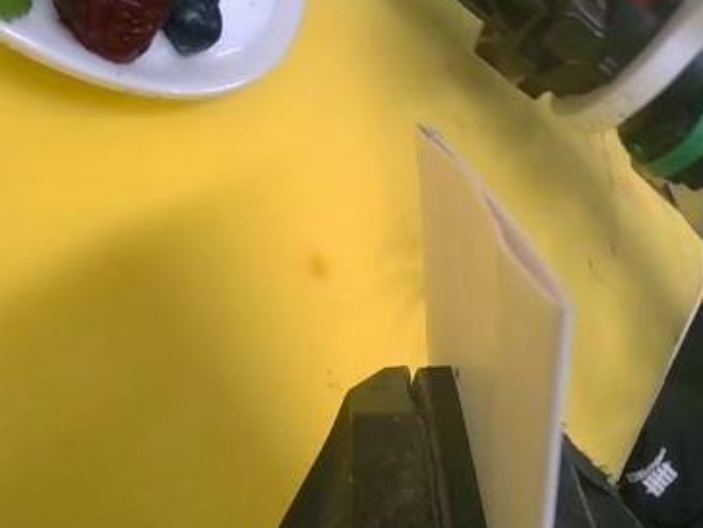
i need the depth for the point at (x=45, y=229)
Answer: about 12.1 cm
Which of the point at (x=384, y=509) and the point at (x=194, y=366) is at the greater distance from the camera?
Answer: the point at (x=194, y=366)
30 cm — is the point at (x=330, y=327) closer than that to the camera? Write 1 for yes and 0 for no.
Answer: 1
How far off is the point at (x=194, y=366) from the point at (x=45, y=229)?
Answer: about 3.3 cm
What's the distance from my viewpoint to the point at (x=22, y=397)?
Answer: about 10.8 cm
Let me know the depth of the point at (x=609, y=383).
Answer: about 26.2 cm
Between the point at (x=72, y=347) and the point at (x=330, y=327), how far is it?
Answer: about 5.9 cm
